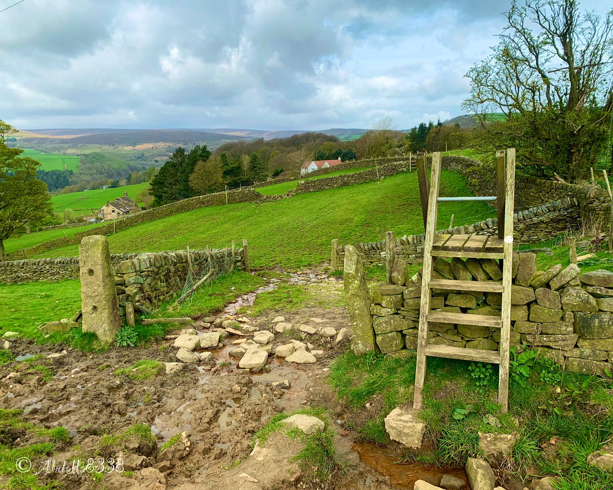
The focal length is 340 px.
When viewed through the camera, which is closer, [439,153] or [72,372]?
[439,153]

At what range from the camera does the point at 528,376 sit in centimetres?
490

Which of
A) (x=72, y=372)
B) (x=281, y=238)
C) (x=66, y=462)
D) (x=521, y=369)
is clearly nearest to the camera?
(x=66, y=462)

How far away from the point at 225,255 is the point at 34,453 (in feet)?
36.5

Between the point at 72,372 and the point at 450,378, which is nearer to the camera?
the point at 450,378

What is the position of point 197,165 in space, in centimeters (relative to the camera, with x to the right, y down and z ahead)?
(-1596, -1168, 5062)

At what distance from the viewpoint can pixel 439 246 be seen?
516 cm

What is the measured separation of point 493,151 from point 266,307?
45.7ft

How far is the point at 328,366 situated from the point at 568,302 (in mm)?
4121

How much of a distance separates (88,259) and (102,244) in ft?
1.55

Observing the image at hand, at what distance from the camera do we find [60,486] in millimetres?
3672

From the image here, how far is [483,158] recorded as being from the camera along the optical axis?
60.1ft

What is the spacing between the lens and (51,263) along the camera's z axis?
19.9 meters

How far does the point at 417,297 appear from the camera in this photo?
18.8 feet

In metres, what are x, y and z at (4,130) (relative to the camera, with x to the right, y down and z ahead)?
(-26.94, -10.22, 30.69)

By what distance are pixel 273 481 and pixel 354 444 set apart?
1534 mm

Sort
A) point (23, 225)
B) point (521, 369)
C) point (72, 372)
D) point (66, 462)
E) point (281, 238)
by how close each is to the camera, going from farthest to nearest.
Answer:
1. point (23, 225)
2. point (281, 238)
3. point (72, 372)
4. point (521, 369)
5. point (66, 462)

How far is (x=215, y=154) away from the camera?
241 ft

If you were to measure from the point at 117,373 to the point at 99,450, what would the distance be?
248 centimetres

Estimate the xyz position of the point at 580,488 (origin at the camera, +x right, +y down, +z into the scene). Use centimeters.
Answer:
(292, 260, 367)

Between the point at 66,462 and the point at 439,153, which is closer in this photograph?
the point at 66,462

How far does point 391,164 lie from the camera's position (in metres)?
36.1

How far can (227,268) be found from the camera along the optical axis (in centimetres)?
1503
